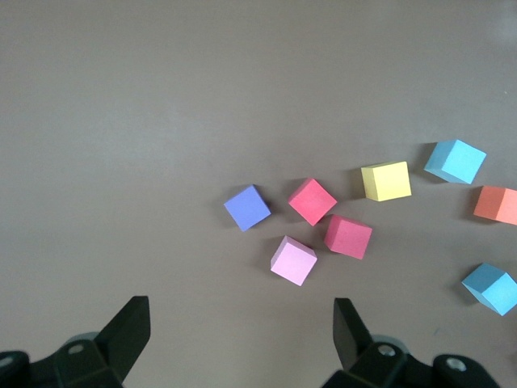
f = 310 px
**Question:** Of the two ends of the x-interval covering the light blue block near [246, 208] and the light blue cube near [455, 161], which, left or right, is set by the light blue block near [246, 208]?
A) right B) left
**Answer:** B)

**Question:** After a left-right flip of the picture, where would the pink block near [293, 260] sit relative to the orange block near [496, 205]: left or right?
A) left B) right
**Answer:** B)

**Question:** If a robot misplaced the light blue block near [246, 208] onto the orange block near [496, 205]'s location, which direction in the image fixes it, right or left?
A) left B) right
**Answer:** A)

